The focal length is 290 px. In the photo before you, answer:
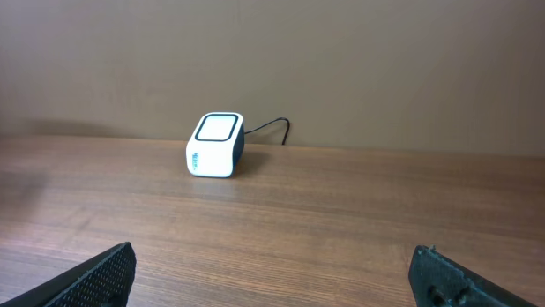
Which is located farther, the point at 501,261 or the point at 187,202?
the point at 187,202

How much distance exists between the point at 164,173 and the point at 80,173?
0.18 m

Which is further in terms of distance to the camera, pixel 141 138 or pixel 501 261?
pixel 141 138

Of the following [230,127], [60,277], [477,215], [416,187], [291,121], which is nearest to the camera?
[60,277]

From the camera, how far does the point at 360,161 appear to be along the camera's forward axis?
0.55 meters

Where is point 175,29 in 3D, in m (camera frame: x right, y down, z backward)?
(-0.202, -0.257, -0.591)

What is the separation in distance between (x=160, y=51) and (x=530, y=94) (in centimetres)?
72.1

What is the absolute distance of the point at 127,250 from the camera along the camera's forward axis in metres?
0.09

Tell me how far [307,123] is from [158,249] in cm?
38.5

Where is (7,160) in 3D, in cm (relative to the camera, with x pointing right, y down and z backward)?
(-59.9, 1.7, -64.1)

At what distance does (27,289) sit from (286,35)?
0.53 m

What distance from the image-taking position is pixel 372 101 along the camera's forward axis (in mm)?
566

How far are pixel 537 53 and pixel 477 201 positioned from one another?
280 mm

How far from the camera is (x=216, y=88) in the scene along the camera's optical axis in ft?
2.06

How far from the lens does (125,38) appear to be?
623 millimetres

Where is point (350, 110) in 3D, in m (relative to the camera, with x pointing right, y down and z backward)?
(0.159, -0.087, -0.584)

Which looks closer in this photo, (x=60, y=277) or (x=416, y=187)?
(x=60, y=277)

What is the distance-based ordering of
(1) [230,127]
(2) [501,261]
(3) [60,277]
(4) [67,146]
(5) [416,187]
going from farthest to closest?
(4) [67,146] > (1) [230,127] > (5) [416,187] > (2) [501,261] > (3) [60,277]

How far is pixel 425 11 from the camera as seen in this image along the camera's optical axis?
481mm

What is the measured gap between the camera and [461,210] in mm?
405

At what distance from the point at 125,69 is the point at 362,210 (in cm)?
59.6

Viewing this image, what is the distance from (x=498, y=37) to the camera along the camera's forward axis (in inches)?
18.69

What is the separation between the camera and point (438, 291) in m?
0.08
